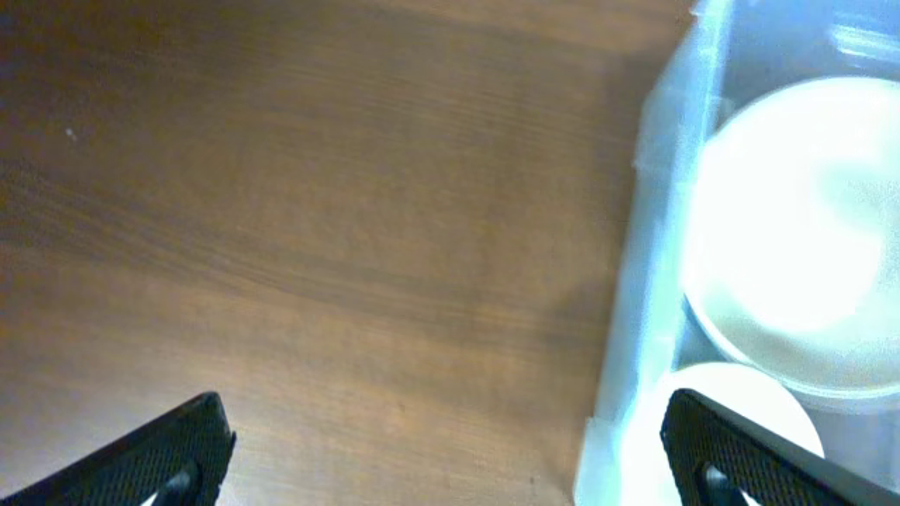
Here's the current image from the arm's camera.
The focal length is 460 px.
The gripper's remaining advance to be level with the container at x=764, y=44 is 27 centimetres.
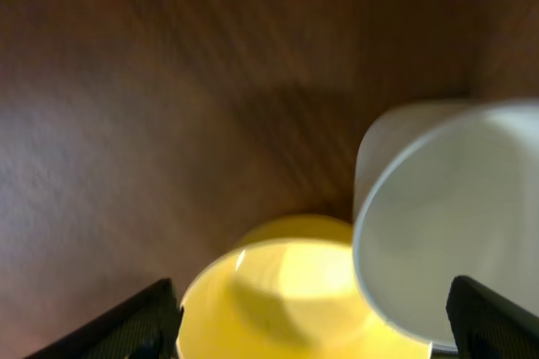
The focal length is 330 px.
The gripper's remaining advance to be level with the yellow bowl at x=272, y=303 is 7 centimetres.
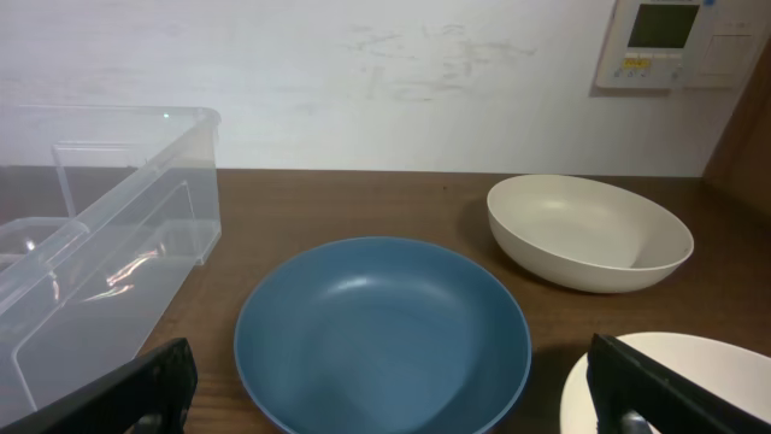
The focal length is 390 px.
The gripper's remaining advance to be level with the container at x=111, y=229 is 15 centimetres.
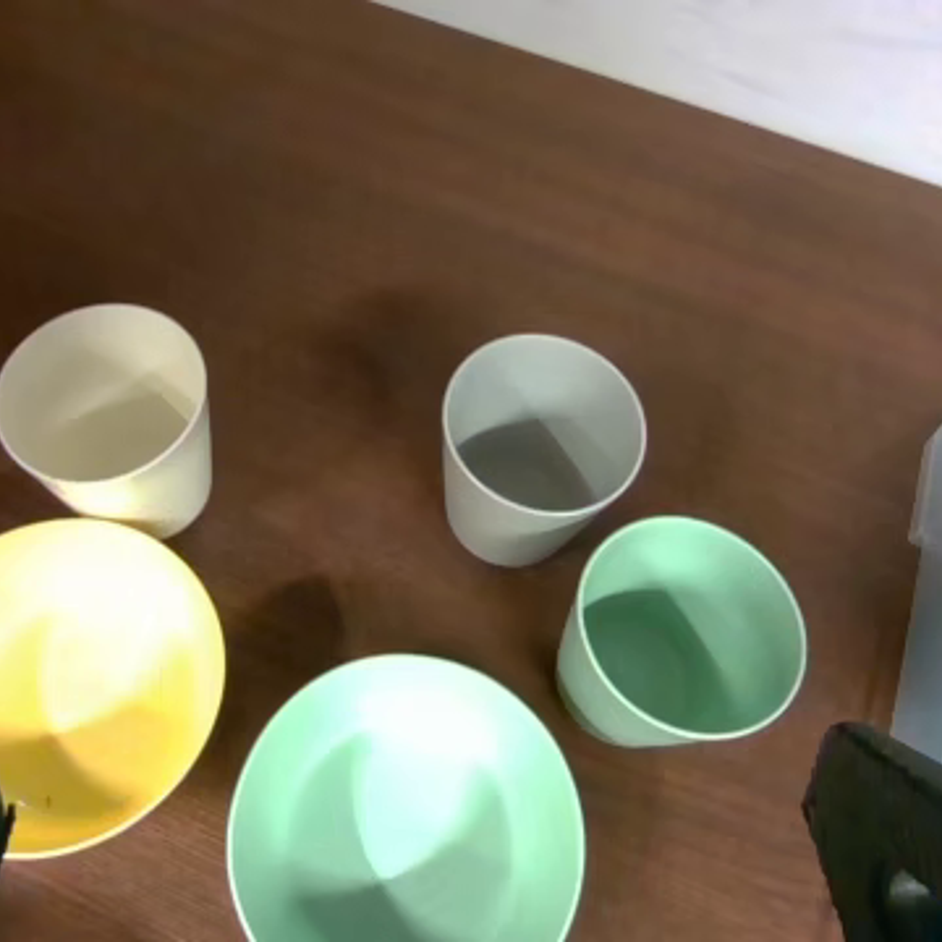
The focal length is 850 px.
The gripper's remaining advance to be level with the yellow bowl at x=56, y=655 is 21 centimetres.
